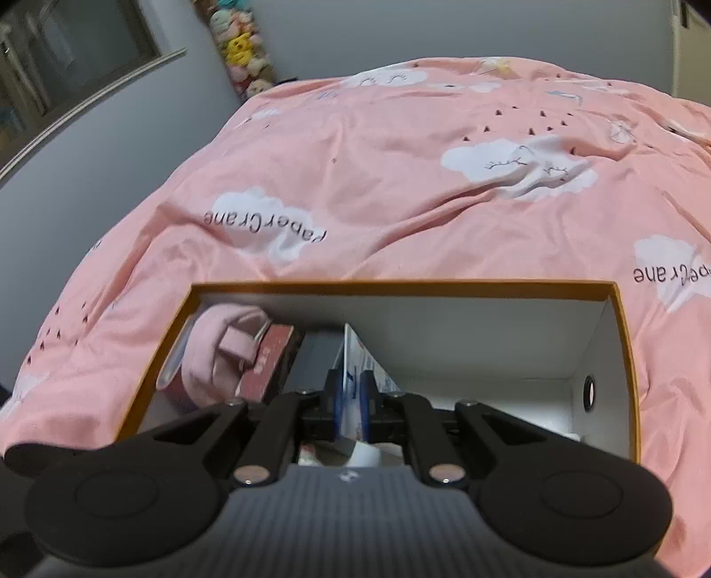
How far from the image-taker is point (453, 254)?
0.320m

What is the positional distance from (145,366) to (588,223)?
502mm

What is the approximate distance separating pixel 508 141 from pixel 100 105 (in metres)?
1.593

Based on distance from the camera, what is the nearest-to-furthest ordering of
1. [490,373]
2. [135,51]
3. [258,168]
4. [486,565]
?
[486,565]
[490,373]
[258,168]
[135,51]

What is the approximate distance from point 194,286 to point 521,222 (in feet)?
1.093

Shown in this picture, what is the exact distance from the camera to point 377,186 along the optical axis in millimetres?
391

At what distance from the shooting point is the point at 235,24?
4.318 ft

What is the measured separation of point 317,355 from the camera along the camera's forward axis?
0.217 meters

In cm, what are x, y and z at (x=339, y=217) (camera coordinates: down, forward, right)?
(-10.3, 41.3, -1.4)

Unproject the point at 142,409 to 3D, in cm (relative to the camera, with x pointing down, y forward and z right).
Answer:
(8.1, 20.1, -15.2)

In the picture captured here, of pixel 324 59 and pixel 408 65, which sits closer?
pixel 408 65

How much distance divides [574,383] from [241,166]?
471 millimetres

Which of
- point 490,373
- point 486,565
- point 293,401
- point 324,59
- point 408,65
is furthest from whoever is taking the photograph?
point 324,59

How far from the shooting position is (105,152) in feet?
3.502

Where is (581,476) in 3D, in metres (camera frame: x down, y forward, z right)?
(0.035, 0.047, 0.045)

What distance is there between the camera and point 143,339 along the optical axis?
12.08 inches

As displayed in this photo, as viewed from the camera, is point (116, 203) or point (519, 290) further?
point (116, 203)

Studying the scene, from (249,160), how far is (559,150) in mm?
459

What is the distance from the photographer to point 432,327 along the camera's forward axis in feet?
0.655

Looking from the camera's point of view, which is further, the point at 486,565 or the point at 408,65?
the point at 408,65

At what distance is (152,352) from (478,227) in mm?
371

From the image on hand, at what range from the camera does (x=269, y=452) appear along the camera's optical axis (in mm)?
63

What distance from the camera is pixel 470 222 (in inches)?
13.45
